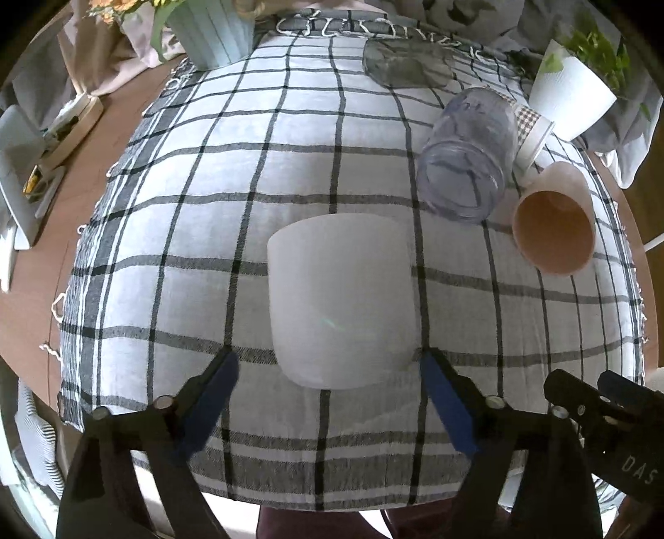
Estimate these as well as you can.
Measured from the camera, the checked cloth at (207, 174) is 178 mm away.
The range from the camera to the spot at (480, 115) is 121 mm.
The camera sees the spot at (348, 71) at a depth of 233 mm.
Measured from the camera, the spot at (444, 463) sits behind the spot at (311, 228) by 24 mm.
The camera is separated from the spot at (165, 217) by 166 mm.
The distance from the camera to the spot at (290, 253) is 99 mm.
